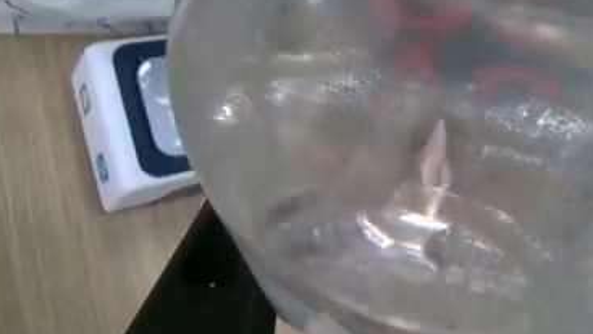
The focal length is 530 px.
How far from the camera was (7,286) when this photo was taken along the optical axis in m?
0.307

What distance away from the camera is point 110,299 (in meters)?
0.323

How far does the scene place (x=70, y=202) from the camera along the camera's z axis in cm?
32.9

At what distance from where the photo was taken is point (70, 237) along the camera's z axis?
0.324 m

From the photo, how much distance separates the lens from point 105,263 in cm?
32.7

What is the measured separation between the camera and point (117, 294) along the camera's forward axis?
32.5cm

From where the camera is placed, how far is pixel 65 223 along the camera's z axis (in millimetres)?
325
